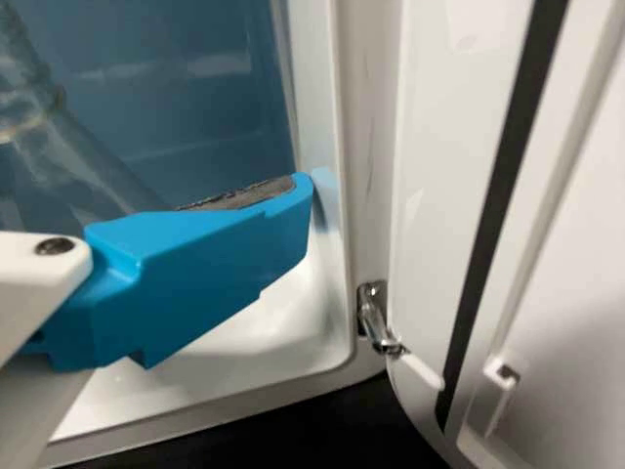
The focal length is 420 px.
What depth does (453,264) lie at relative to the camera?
0.360 ft

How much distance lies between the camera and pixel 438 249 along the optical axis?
0.368 feet

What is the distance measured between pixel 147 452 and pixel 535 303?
0.178m

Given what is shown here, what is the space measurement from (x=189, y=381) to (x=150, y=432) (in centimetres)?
2.9

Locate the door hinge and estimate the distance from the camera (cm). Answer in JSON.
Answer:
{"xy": [376, 327], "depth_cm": 15.8}

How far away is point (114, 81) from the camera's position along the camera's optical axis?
27.1cm

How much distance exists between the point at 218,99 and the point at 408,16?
229mm

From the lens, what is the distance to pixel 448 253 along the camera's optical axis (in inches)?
4.31

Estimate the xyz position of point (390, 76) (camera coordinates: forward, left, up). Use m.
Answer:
(0.100, -0.019, 0.037)

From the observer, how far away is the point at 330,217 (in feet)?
0.502

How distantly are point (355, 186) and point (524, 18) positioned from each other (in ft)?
0.212

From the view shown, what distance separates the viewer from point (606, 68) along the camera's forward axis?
65 mm

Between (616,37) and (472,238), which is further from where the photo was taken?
(472,238)

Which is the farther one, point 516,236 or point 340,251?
point 340,251

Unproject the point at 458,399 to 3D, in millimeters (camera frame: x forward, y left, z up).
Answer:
(137, -48, -52)

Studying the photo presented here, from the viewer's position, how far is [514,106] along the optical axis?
0.076m

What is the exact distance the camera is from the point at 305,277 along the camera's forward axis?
219 mm

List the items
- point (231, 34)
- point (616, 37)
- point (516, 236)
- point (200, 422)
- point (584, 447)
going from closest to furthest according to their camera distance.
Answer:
point (616, 37)
point (516, 236)
point (584, 447)
point (200, 422)
point (231, 34)
